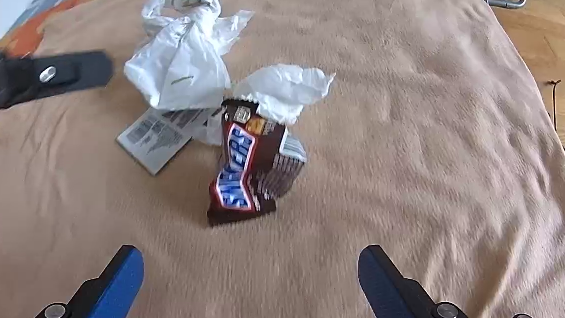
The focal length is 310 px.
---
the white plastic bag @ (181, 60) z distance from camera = 22 cm.
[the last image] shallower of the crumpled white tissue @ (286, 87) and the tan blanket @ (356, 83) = The crumpled white tissue.
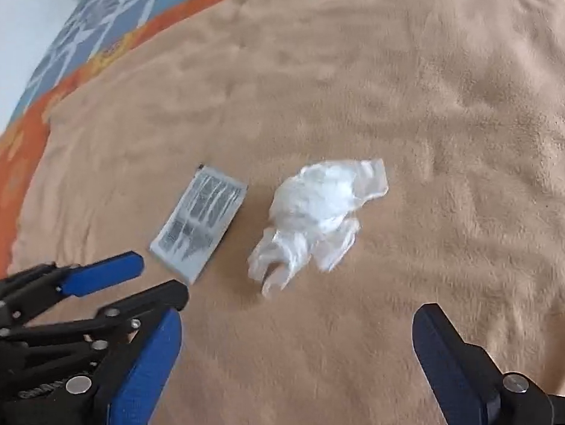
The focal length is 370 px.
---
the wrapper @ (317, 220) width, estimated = 5 cm.
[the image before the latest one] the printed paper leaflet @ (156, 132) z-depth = 23 cm.
